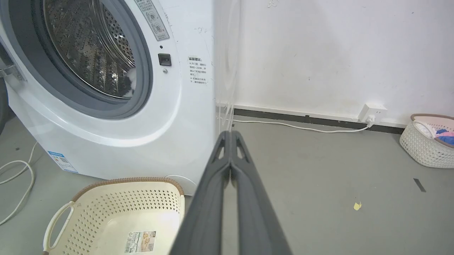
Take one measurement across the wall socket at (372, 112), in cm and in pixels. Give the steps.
True span ≈ 11.6 cm
Endpoints: (360, 112), (385, 114)
Apparent span = √((385 - 360)² + (114 - 112)²) = 25 px
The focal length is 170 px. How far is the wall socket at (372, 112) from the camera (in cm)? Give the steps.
Distance from the camera = focal length × true span / apparent span = 170 × 11.6 / 25 = 78.9 cm
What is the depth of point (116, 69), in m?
0.617
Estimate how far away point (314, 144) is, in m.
0.836
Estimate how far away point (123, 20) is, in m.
0.287
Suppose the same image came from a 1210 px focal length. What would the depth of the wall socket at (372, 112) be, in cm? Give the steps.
Distance from the camera = focal length × true span / apparent span = 1210 × 11.6 / 25 = 561.4 cm
